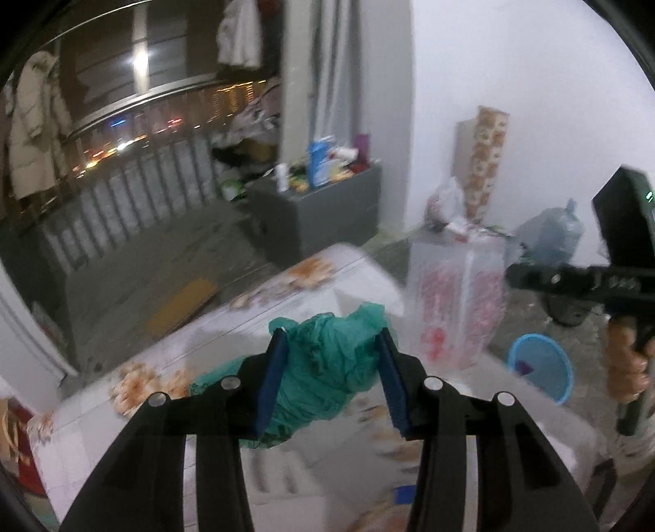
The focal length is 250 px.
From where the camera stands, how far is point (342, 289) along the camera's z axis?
1.244ft

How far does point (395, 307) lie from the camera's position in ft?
1.174

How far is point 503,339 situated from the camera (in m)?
0.810

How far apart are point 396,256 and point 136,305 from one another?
4.659 ft

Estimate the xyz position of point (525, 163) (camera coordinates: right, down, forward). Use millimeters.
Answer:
(1159, -659, 1032)

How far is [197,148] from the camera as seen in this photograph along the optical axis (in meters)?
1.671

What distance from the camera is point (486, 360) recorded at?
0.277 meters

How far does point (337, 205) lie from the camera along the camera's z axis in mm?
1015

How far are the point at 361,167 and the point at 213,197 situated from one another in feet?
4.975

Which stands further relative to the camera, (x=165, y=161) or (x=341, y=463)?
(x=165, y=161)

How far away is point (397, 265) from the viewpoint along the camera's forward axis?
118.3 cm

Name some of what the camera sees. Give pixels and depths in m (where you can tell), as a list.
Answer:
- blue bin [542,366]
- balcony railing [122,204]: 1.452 m
- grey bag [552,233]
- flower-patterned table [172,385]: 0.258 m
- grey cabinet [327,213]: 0.989 m
- crumpled green plastic bag [327,364]: 0.107 m

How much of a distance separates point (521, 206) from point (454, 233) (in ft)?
1.803

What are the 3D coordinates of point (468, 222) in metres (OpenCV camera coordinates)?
(0.826, -0.312, 1.294)

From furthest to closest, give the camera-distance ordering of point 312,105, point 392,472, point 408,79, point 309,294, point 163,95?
point 163,95
point 312,105
point 408,79
point 309,294
point 392,472

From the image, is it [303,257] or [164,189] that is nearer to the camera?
[303,257]

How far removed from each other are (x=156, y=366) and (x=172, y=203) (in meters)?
1.971

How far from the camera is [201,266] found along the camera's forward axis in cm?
129.1
